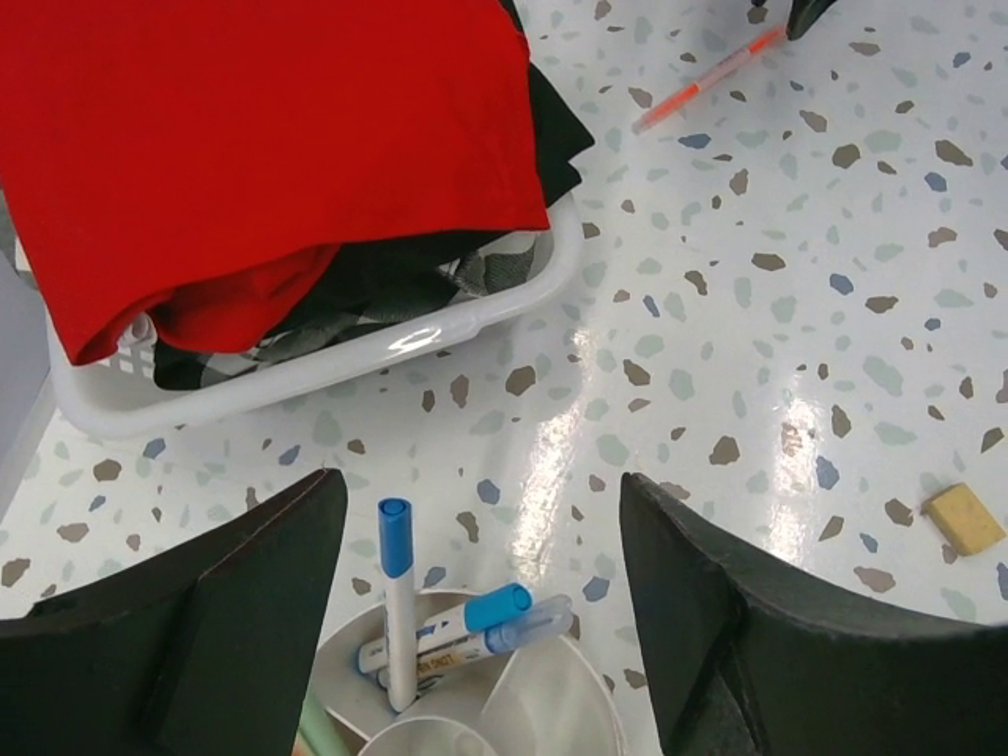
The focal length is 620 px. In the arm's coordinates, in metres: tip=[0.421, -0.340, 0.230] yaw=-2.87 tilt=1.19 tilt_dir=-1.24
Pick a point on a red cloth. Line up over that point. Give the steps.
Red cloth: at (268, 140)
Going straight down, the gripper lands at: (547, 551)
Gap right in the image ≈ -0.099 m
Gap up in the image ≈ 0.153 m
Image right, in the arm's axes = (cos(yaw), sin(yaw)) = (cos(-2.87), sin(-2.87)) = (-0.963, -0.268)
Image up, in the arm's axes = (-sin(yaw), cos(yaw)) = (0.268, -0.963)
Move = gap right × image right + gap up × image up = -0.099 × (-0.963, -0.268) + 0.153 × (0.268, -0.963) = (0.136, -0.121) m
New position = tip + move = (0.421, -0.340) + (0.136, -0.121) = (0.557, -0.461) m
Length of the move = √(0.136² + (-0.121)²) = 0.182 m
Lined up already (within 0.02 m)? 0.182 ≥ 0.02, so no
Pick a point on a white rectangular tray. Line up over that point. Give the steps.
White rectangular tray: at (317, 377)
Going straight down, the gripper lands at: (547, 551)
Gap right in the image ≈ -0.096 m
Gap up in the image ≈ 0.070 m
Image right, in the arm's axes = (cos(yaw), sin(yaw)) = (cos(-2.87), sin(-2.87)) = (-0.963, -0.268)
Image up, in the arm's axes = (-sin(yaw), cos(yaw)) = (0.268, -0.963)
Move = gap right × image right + gap up × image up = -0.096 × (-0.963, -0.268) + 0.070 × (0.268, -0.963) = (0.111, -0.042) m
New position = tip + move = (0.421, -0.340) + (0.111, -0.042) = (0.532, -0.382) m
Length of the move = √(0.111² + (-0.042)²) = 0.119 m
Lined up already (within 0.02 m)? 0.119 ≥ 0.02, so no
